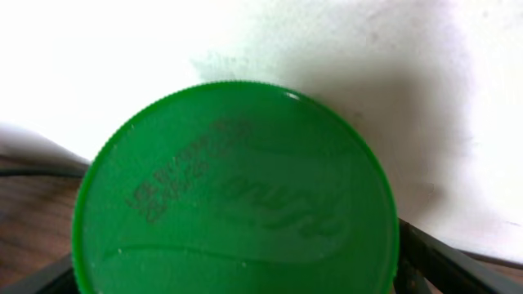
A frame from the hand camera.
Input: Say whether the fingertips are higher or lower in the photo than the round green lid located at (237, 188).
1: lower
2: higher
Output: 1
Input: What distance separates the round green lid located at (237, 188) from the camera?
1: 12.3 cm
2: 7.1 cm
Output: 2
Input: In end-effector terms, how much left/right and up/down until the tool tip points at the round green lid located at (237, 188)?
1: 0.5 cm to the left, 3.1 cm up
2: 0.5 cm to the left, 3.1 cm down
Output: 1
